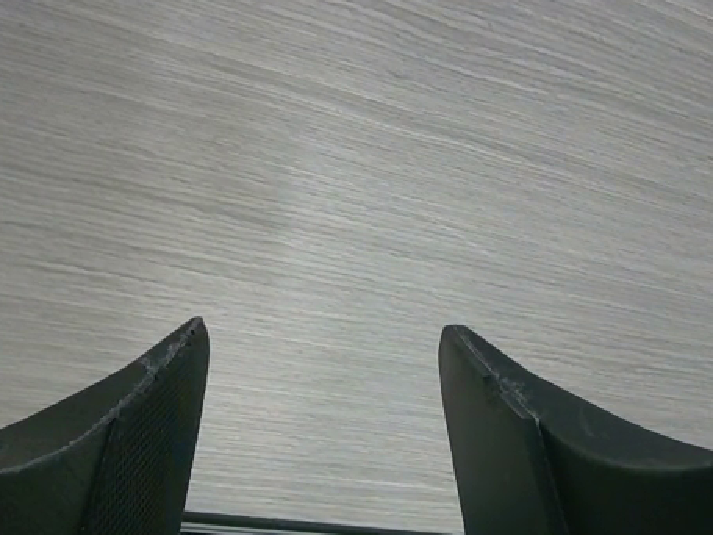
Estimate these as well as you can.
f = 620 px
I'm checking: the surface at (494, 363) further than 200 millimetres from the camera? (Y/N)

N

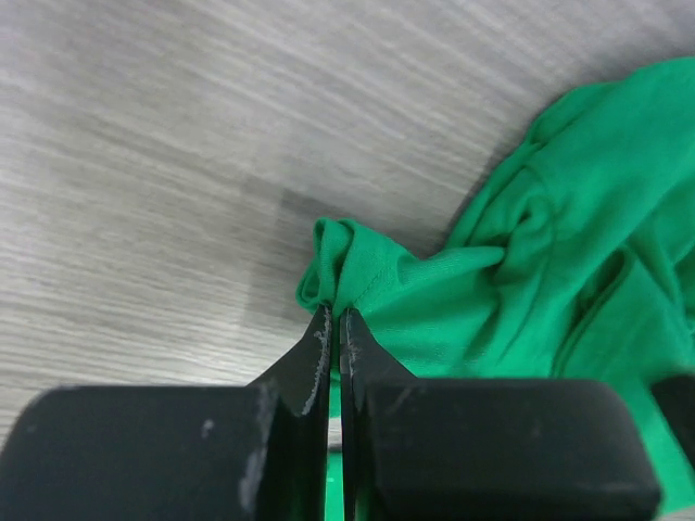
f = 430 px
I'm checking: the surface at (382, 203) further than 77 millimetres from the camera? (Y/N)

Y

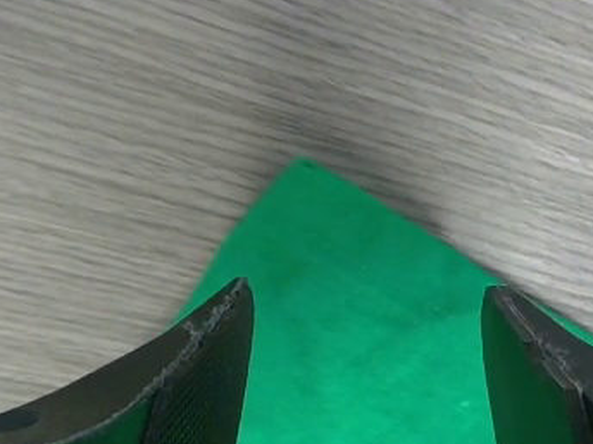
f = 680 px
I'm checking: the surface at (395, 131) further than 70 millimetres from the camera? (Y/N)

Y

